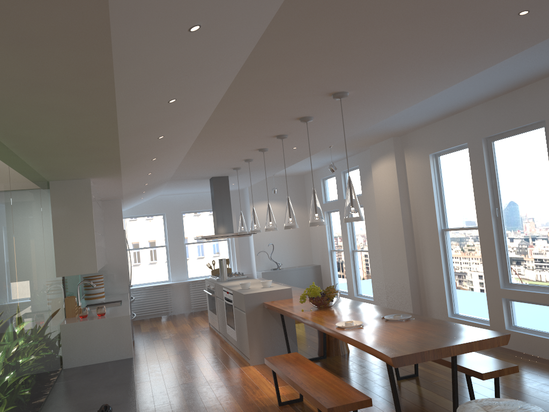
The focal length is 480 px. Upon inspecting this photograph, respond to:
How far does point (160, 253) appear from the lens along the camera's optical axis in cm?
1015

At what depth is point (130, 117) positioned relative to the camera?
113 inches

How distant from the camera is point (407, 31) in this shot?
2.58m

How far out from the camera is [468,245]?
19.0 ft

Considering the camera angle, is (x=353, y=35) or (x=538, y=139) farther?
(x=538, y=139)

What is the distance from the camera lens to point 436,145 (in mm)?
6092

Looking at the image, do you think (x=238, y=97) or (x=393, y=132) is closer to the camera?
(x=238, y=97)

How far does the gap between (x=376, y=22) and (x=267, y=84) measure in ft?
3.32

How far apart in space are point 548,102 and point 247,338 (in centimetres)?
398

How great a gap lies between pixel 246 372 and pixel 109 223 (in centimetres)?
344

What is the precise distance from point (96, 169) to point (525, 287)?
14.7 feet

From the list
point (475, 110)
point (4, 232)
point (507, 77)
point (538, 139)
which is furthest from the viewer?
point (475, 110)

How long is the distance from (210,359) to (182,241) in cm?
452

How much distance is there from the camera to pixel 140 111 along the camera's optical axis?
284 centimetres

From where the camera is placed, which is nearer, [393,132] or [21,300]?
[21,300]

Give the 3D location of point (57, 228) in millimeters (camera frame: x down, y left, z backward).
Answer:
(232, 2210, -4834)

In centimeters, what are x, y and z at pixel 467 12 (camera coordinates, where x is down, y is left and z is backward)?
(-98, -98, -241)

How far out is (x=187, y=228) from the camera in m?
10.4

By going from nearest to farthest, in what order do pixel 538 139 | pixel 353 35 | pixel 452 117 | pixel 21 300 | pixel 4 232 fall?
pixel 353 35
pixel 4 232
pixel 21 300
pixel 538 139
pixel 452 117

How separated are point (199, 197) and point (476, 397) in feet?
24.6

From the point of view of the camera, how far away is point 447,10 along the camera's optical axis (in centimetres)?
237

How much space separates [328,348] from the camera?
561 centimetres

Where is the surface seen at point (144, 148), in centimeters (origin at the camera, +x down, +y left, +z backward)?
(-49, 111, -405)
